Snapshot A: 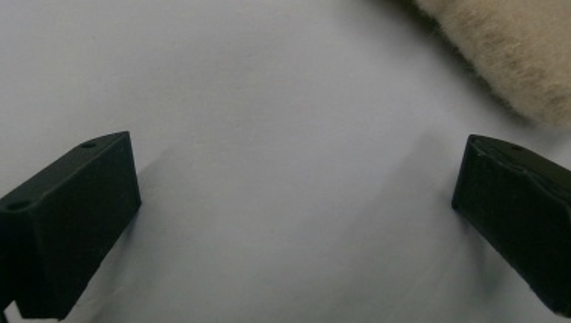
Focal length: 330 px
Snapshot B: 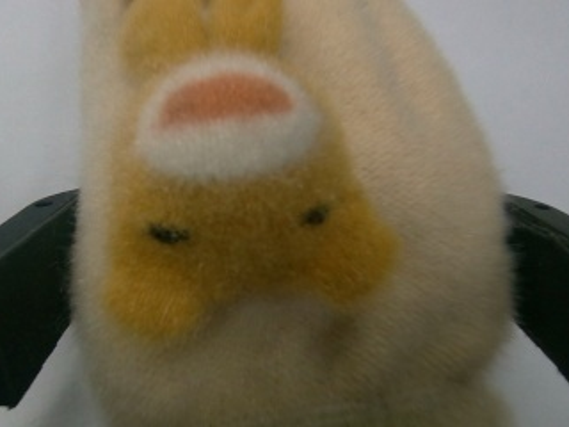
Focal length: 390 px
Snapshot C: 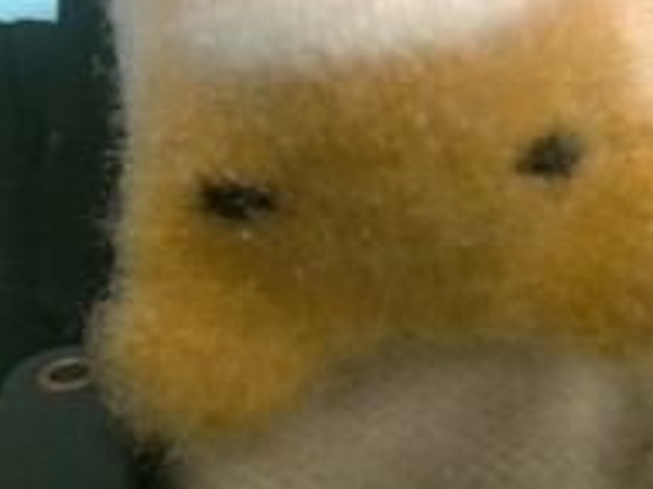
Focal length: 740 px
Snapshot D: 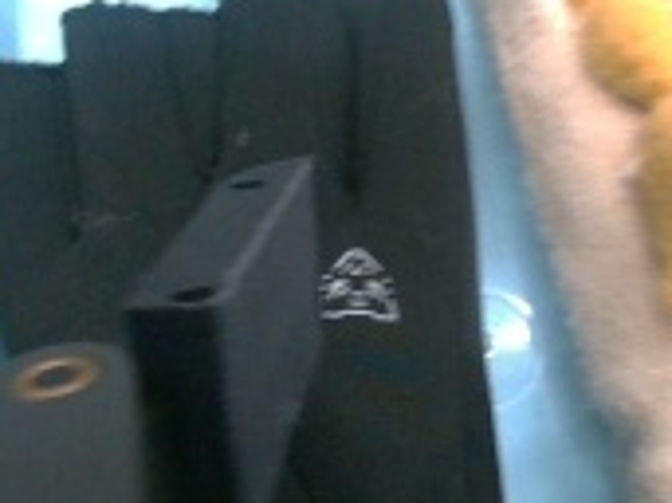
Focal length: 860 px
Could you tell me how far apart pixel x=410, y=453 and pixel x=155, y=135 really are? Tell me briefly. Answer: Looks like 7.7 centimeters.
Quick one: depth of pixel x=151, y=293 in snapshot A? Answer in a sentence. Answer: It's roughly 8.6 centimeters from the lens.
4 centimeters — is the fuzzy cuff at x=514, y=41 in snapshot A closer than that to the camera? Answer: no
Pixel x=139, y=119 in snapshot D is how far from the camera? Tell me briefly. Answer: Somewhere near 17.3 centimeters.
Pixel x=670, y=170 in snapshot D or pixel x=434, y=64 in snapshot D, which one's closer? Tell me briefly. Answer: Pixel x=670, y=170 in snapshot D, by the look of it.
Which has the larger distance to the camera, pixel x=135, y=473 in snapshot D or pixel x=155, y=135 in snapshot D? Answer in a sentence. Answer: The more distant is pixel x=155, y=135 in snapshot D.
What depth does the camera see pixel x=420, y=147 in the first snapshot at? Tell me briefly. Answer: Looks like 10.7 centimeters.
